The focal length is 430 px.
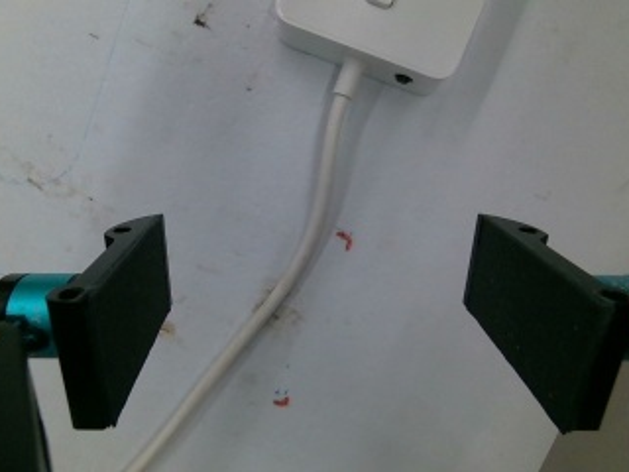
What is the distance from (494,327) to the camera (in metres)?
0.103

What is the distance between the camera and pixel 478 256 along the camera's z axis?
0.379 feet

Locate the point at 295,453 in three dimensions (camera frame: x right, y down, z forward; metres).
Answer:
(-0.011, 0.122, 0.238)

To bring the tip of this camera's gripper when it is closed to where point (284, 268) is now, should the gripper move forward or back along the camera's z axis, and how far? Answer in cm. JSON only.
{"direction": "forward", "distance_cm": 11.4}

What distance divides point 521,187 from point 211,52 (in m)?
0.174

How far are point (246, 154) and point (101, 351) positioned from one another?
16.5cm

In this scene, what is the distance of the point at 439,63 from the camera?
0.627ft

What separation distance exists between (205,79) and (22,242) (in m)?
0.137

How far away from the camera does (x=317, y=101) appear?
22.0cm

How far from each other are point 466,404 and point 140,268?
0.209 m

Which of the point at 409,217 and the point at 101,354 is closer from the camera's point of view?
the point at 101,354

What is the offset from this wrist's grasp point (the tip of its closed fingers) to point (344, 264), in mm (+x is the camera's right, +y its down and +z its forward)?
(15, 8, 114)

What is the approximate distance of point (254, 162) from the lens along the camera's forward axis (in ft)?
0.730

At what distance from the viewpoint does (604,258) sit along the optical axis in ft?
0.753

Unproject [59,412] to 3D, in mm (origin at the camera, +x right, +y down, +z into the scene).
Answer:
(-148, 102, 235)

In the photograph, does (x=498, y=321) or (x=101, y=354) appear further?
(x=498, y=321)

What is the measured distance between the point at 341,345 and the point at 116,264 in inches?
6.79

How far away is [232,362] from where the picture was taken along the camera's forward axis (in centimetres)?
23.2

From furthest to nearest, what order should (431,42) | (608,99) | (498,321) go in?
1. (608,99)
2. (431,42)
3. (498,321)

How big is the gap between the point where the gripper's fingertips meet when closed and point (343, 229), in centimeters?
11.4

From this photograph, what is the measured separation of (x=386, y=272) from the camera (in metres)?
0.229

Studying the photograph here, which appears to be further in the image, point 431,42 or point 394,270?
point 394,270

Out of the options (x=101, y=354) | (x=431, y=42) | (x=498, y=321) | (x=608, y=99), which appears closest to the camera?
(x=101, y=354)

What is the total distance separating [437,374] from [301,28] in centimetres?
18.7

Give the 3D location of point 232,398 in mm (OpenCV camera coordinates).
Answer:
(-46, 91, 235)

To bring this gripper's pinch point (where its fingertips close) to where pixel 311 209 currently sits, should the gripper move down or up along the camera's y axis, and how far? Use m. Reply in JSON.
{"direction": "up", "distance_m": 0.021}

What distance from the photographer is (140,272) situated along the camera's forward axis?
0.086 meters
